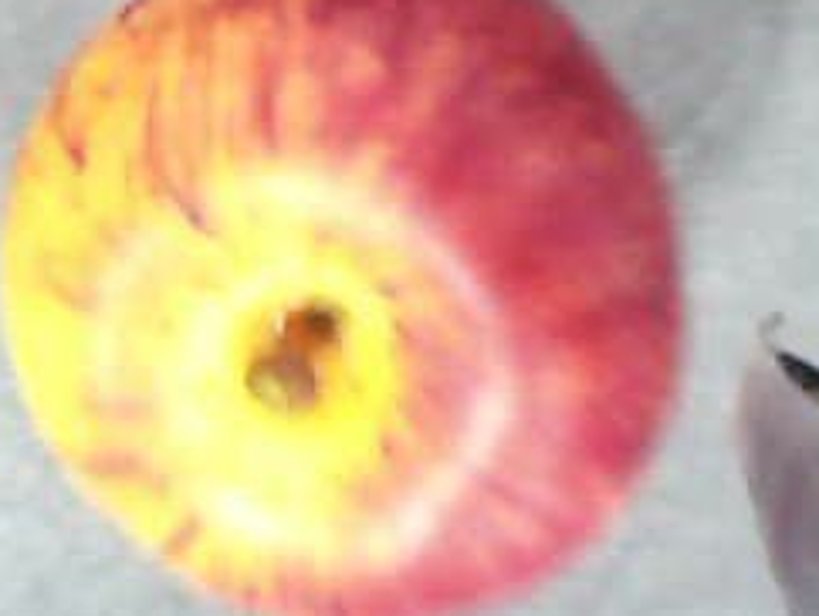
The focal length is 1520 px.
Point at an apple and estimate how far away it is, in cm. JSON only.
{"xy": [346, 272], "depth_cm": 14.7}
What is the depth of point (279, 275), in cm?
14.9
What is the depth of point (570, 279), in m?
0.142
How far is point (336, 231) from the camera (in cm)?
14.4
